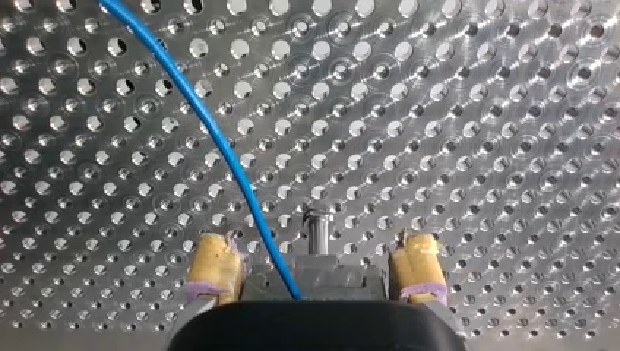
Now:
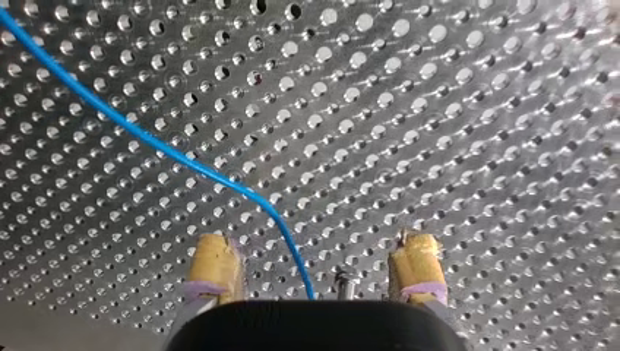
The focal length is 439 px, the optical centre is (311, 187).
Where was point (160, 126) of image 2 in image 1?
[35, 49]
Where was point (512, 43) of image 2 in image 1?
out of view
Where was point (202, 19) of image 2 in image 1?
out of view
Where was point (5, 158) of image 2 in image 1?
out of view
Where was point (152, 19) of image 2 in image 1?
out of view
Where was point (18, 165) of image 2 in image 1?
out of view
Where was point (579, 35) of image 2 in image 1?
out of view
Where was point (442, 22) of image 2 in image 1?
out of view
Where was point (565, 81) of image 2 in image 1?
out of view
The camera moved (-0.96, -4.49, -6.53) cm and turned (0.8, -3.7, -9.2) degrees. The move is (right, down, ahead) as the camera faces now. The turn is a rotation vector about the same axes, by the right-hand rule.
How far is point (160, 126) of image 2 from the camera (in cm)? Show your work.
Same point in image 1: (35, 49)
Lens distortion: small
With the camera's turn undone = (35, 49) rotated by (-0.8, 3.7, 9.2) degrees = (98, 22)
Disparity in y = 22 - 126 = -104 px
Pixels from centre = 22 - 187 = -165 px
Depth = (focal length * move down - pixels from centre * move ahead) / disparity = (439 * (-4.49) - (-165) * (-6.53)) / (-104) = (-1971.11 - 1077.45) / (-104) = -3048.56 / (-104) = 29.3 cm
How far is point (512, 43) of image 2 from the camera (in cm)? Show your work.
Same point in image 1: out of view, so can't triangulate
Depth ~ 23.4 cm
